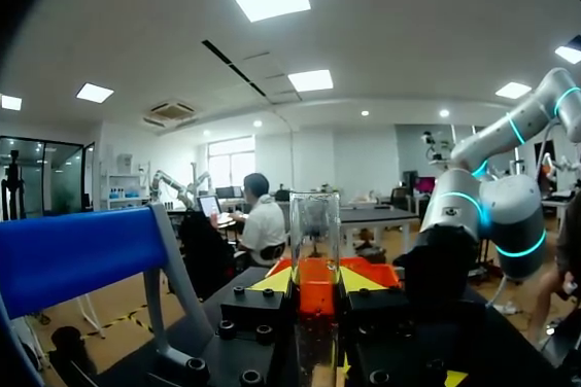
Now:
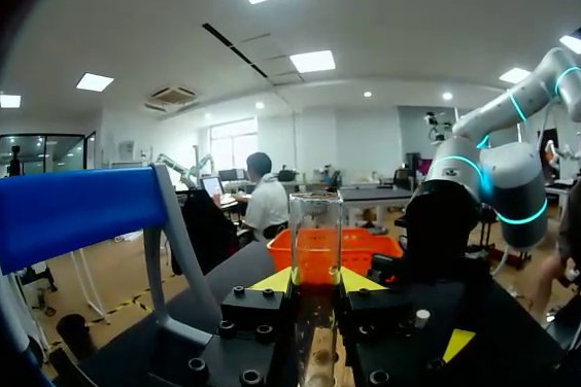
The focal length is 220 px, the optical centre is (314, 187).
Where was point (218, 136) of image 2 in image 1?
[216, 153]
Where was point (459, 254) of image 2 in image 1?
[458, 298]
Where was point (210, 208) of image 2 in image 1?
[207, 230]
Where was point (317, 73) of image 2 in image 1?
[315, 92]
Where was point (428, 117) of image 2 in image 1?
[425, 137]
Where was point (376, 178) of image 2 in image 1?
[373, 197]
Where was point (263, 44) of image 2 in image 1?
[262, 63]
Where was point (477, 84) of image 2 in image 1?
[474, 101]
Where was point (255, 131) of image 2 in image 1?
[253, 149]
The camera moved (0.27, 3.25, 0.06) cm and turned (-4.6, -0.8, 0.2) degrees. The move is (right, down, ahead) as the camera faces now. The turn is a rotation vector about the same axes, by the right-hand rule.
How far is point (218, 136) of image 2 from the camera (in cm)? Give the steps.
In image 1: (216, 153)
Lens distortion: too large to triangulate
Depth by eye ≈ 550.9 cm
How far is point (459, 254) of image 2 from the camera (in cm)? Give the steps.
In image 1: (458, 298)
Lens distortion: too large to triangulate
Depth by eye ≈ 18.1 cm
